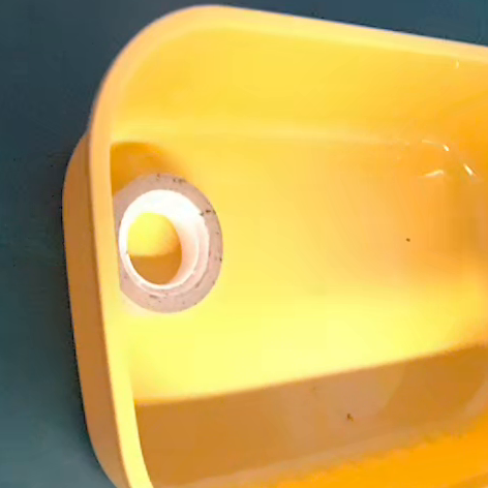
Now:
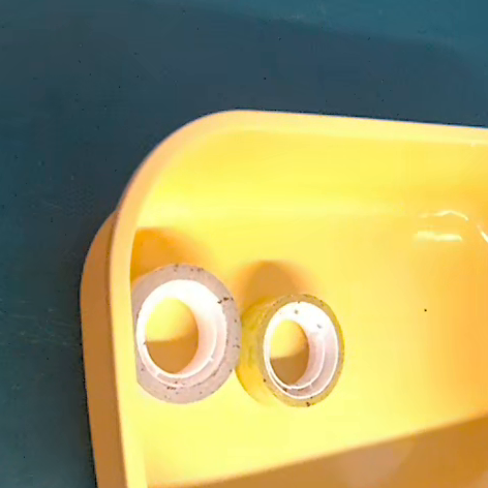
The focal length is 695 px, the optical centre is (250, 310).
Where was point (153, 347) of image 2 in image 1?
[136, 260]
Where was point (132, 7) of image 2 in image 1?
out of view
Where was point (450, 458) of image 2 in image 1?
[433, 387]
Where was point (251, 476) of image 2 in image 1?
[236, 394]
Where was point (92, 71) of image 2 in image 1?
out of view
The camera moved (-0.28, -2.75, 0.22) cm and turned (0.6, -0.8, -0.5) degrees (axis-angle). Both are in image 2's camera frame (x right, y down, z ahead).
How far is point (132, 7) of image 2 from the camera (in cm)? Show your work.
Same point in image 1: out of view, so can't triangulate
Estimated depth ≈ 26.0 cm
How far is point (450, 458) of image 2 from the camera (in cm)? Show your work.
Same point in image 1: (433, 387)
Lens distortion: small, but non-square pixels can throw off triangulation
Estimated depth ≈ 33.6 cm
